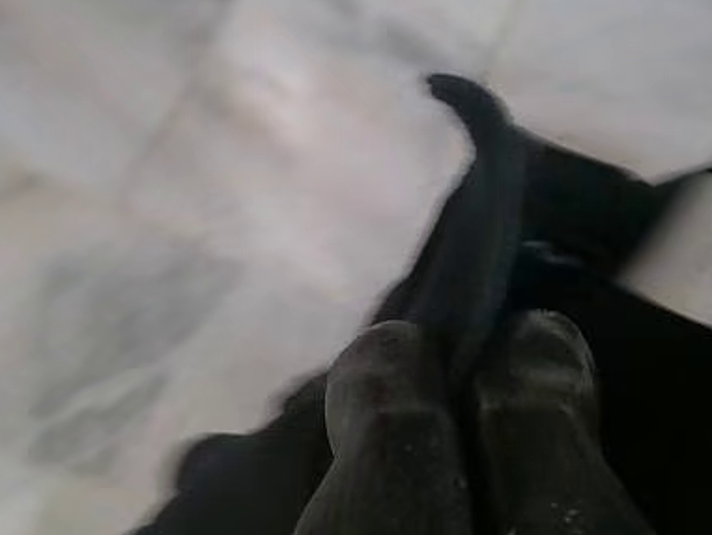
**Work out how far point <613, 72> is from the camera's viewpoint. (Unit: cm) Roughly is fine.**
approx. 93 cm

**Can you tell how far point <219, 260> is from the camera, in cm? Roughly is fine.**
approx. 74 cm

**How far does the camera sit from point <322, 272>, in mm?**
approx. 762 mm

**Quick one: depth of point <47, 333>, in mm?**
approx. 674 mm

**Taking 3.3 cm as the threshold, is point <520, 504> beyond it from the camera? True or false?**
true

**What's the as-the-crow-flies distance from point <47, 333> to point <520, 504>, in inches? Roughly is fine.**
approx. 27 in

